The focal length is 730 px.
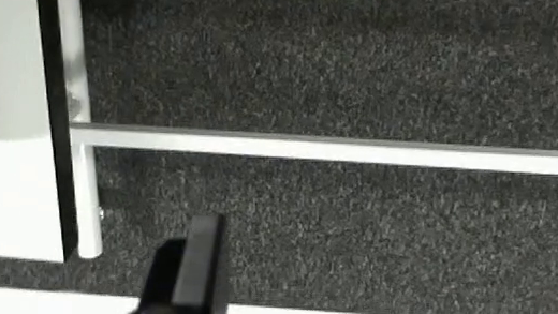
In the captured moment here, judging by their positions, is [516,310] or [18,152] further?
[516,310]

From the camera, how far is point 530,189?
4.030 ft

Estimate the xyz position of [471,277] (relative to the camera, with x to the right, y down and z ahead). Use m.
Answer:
(0.345, 0.215, 1.313)

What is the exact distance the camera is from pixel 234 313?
21.78 inches

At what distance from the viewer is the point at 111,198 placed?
4.306ft

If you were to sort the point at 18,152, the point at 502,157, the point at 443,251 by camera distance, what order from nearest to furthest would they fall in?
the point at 18,152 → the point at 502,157 → the point at 443,251

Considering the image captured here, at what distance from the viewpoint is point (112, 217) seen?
1.330 metres

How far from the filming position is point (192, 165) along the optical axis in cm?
126.9

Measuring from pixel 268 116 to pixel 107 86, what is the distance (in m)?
0.270

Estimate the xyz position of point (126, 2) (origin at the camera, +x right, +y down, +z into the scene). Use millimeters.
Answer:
(-238, -242, 1148)

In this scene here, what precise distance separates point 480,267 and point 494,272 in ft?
0.089

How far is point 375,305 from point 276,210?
268mm

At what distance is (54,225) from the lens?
1.483 feet

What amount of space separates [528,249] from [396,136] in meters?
0.319

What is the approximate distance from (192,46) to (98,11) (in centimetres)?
15.7

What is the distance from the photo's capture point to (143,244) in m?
1.349

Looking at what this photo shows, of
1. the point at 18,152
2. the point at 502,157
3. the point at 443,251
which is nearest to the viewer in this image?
the point at 18,152

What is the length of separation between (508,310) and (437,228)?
0.217 metres

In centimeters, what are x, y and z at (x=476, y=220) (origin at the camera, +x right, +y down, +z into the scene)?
(34.1, 10.9, 126.2)

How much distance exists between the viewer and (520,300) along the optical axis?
1.324m

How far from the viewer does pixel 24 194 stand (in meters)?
0.445

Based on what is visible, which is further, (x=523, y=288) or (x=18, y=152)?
(x=523, y=288)
